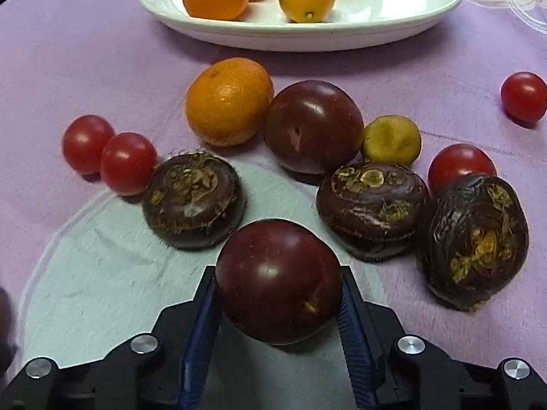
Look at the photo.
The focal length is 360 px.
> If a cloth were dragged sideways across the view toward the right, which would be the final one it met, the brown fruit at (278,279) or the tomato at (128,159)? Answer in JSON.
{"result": "the brown fruit"}
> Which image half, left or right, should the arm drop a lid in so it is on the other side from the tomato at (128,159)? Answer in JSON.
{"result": "right"}
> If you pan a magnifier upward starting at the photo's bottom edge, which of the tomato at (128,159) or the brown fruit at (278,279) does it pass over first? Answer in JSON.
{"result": "the brown fruit"}
